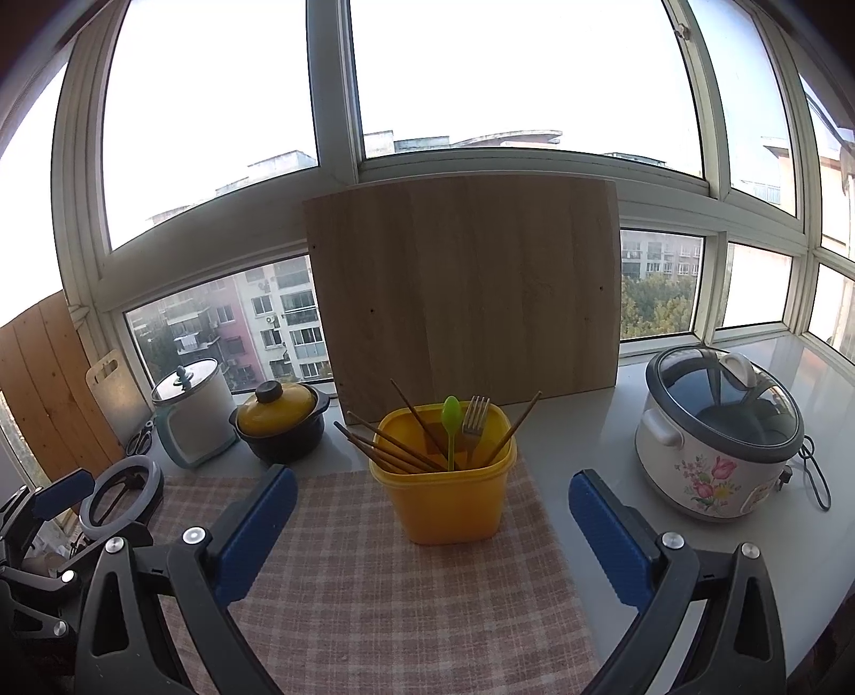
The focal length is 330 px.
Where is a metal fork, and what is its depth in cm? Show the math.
Position in the image: (479, 406)
Endpoints: (466, 452), (481, 396)
Size in the image = √((481 − 466)² + (452 − 396)²) = 58 px
Actual size ≈ 6.7 cm
Depth = focal length × actual size ÷ size in the image = 330 × 6.7 ÷ 58 = 38.1 cm
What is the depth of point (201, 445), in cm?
50.9
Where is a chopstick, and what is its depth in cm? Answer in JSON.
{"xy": [506, 433], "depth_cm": 31.3}
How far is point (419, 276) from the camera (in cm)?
51.4
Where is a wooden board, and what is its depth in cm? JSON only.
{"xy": [461, 285], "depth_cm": 52.3}
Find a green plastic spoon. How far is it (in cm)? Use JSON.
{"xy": [452, 414], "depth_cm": 37.2}
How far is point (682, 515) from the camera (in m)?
0.32
